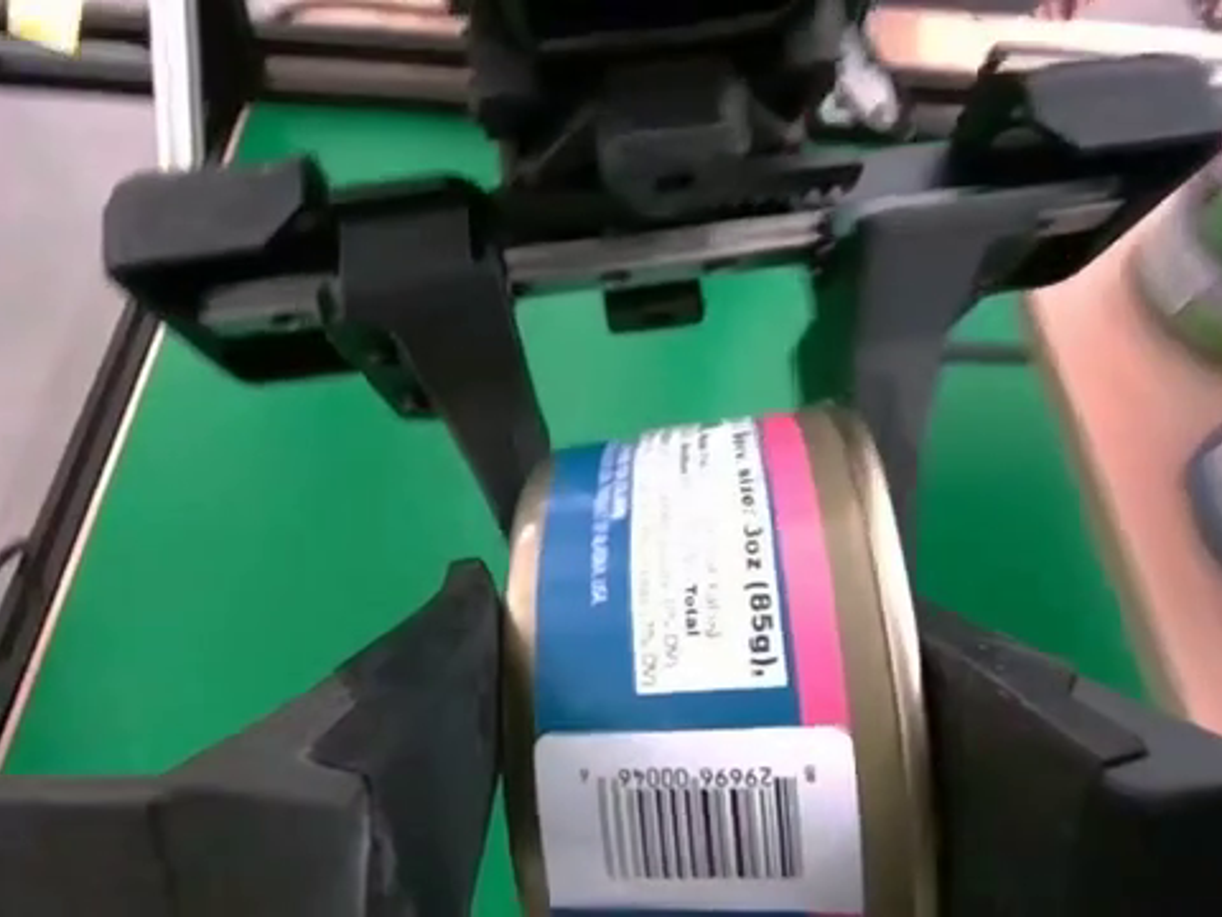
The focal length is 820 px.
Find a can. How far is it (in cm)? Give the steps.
Pixel: (719, 755)
Edges: (505, 692), (918, 658)
Size in pixels = sqrt((918 - 505)^2 + (692 - 658)^2) = 414 px
Real size: about 4.3 cm
Depth = focal length * real size / size in pixels = 820 * 4.3 / 414 = 8.5 cm
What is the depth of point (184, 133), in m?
0.482
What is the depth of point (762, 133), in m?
0.141
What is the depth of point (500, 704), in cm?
9.4
